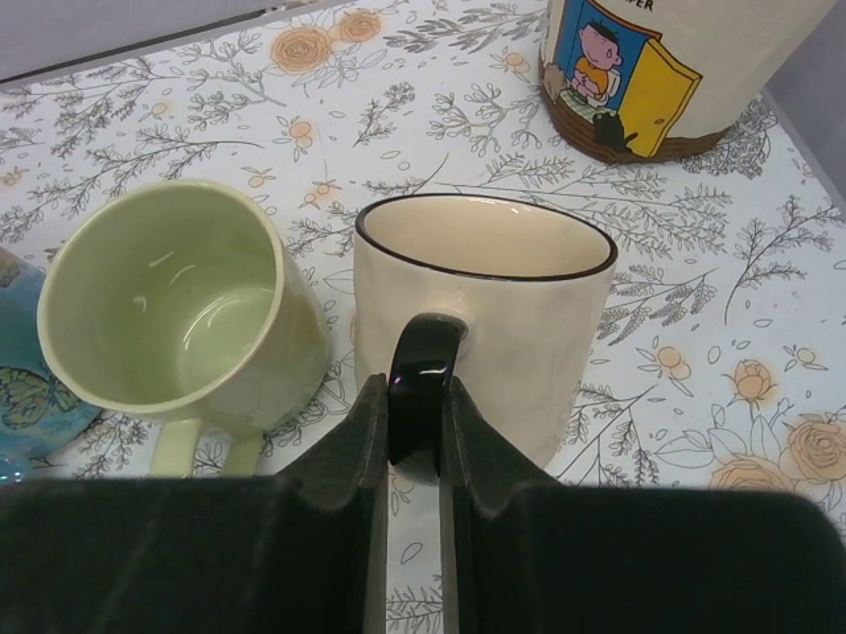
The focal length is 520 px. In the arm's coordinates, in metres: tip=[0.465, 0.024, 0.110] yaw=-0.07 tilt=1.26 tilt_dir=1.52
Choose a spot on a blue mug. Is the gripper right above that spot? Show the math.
Blue mug: pixel (42, 415)
Where the gripper would land: (418, 389)
Error right in the image: about -0.164 m
Error up in the image: about 0.007 m, after correcting for the viewing angle (in raw pixels, the point is below the landing spot)
Image right, in the arm's axes = (cos(yaw), sin(yaw)) = (cos(-0.07), sin(-0.07)) = (0.998, -0.070)
Image up, in the arm's axes = (-sin(yaw), cos(yaw)) = (0.070, 0.998)
Move = error right * image right + error up * image up = -0.164 * (0.998, -0.070) + 0.007 * (0.070, 0.998) = (-0.163, 0.018) m
New position = tip + move = (0.465, 0.024) + (-0.163, 0.018) = (0.302, 0.042) m
Length of the move = sqrt((-0.163)^2 + 0.018^2) = 0.164 m
Lined up (within 0.02 m)? 0.164 >= 0.02, so no
